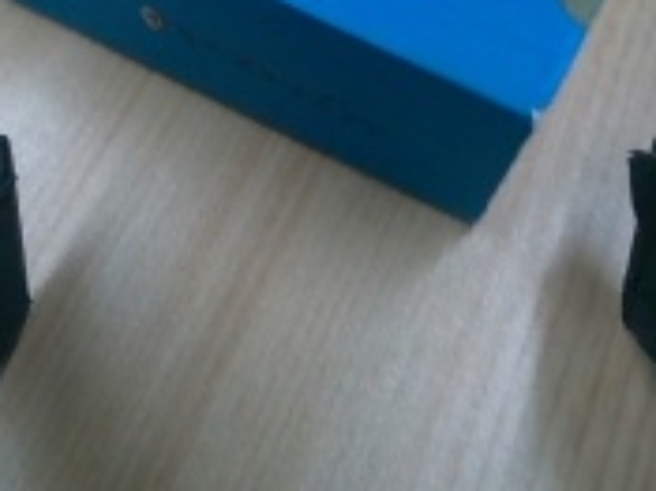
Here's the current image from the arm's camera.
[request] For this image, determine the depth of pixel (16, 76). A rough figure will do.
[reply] Estimated at 0.11 m.
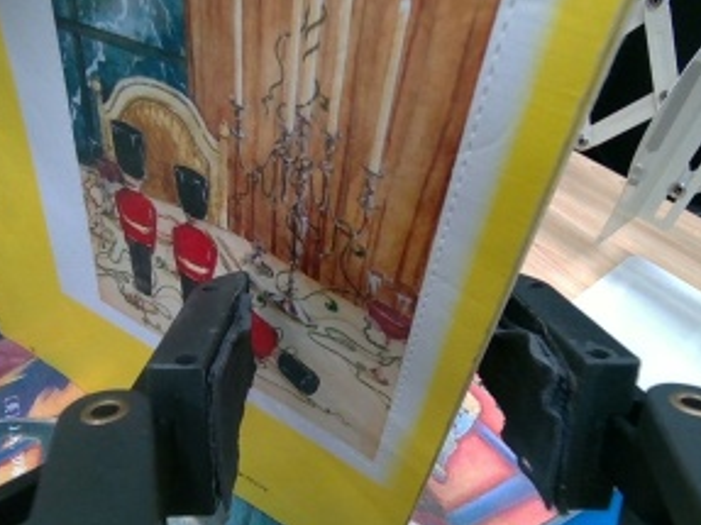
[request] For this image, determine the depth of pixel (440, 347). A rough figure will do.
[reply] Estimated at 0.09 m.
